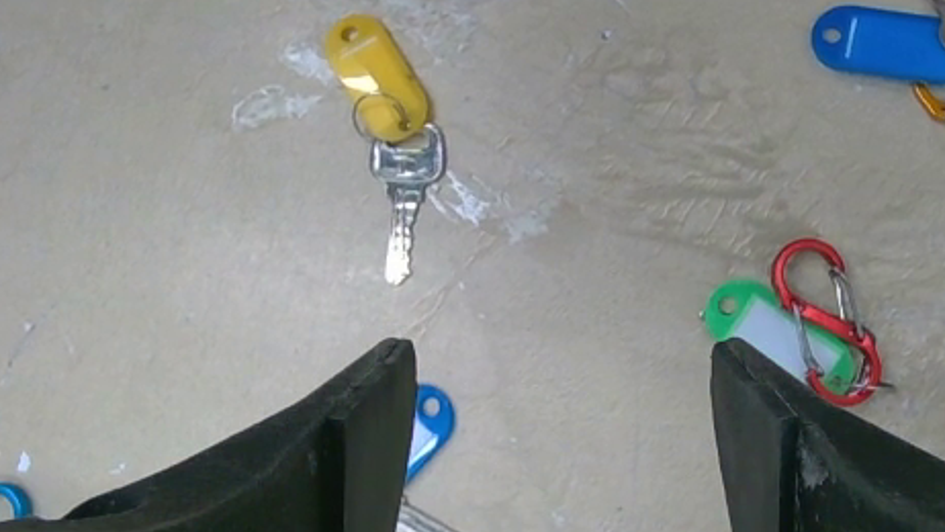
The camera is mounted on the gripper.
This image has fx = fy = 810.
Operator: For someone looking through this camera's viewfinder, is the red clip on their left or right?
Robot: right
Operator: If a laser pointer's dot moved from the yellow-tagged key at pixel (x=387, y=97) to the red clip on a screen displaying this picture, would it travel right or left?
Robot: right
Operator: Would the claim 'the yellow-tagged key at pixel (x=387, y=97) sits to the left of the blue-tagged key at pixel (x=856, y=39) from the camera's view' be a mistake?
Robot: no
